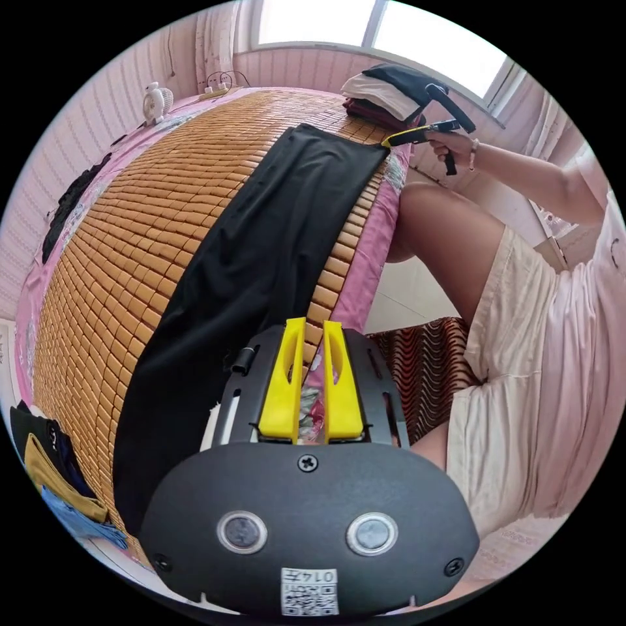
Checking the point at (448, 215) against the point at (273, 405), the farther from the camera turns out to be the point at (448, 215).
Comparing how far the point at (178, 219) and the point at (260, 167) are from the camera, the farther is the point at (260, 167).
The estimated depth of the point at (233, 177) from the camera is 31.3 centimetres.
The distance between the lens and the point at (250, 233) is 27.1 centimetres.
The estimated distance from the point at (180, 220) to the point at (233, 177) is 15.1 centimetres.
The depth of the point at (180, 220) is 27.6 centimetres.
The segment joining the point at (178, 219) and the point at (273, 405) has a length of 40.6 centimetres.
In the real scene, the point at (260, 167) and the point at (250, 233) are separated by 21.3 centimetres, point to point.
